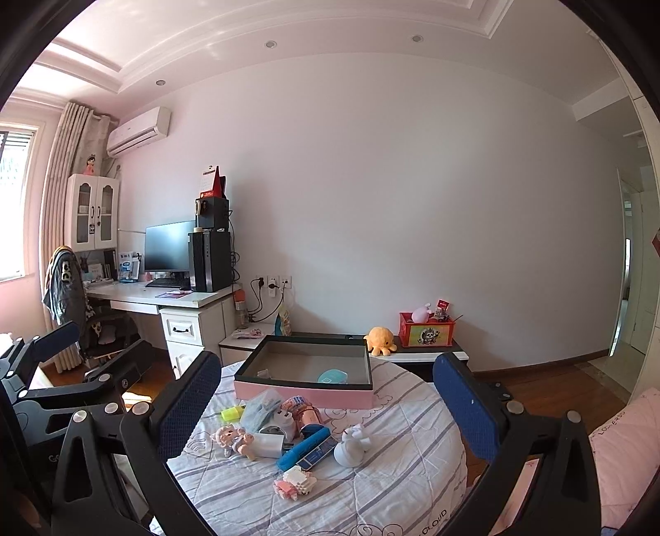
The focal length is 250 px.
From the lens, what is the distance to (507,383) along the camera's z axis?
4.947 ft

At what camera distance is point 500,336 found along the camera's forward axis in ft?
5.199

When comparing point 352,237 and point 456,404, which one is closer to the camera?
point 456,404

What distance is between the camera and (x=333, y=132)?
153.8 centimetres

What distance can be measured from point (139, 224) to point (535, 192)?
3377 millimetres

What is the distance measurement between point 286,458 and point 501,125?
91.75 inches

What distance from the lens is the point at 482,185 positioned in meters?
1.461

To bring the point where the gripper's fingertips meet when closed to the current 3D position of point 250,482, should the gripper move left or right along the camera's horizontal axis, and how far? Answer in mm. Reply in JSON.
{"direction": "left", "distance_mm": 105}

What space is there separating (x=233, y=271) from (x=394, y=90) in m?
1.804

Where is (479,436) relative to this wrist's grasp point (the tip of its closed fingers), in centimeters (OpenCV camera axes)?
(5.2, 1.6, -6.6)

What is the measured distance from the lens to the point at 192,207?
5.665 ft

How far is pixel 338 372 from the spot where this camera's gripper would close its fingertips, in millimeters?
430

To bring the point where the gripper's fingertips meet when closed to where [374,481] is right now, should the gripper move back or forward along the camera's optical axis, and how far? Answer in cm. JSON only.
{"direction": "forward", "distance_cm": 14.4}

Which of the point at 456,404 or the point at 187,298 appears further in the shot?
the point at 187,298

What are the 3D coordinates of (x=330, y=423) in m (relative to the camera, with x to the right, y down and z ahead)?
(0.009, 0.258, 0.415)

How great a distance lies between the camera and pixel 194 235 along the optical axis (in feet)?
4.494

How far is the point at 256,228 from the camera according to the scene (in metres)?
1.684

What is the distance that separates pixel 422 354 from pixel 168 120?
2767mm

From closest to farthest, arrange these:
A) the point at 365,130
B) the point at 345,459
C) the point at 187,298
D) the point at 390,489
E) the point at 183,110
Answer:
the point at 390,489 → the point at 345,459 → the point at 187,298 → the point at 365,130 → the point at 183,110

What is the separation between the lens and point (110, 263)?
1873 mm

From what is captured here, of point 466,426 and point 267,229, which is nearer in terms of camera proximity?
point 466,426

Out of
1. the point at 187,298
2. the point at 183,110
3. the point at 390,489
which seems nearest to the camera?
the point at 390,489

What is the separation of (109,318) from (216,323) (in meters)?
0.833

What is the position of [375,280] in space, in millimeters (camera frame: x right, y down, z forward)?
(330, -14, 1642)

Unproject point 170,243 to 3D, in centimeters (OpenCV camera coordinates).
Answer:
(-113.5, -29.3, 161.6)

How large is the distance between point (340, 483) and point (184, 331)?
4.188ft

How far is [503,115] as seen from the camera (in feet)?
4.351
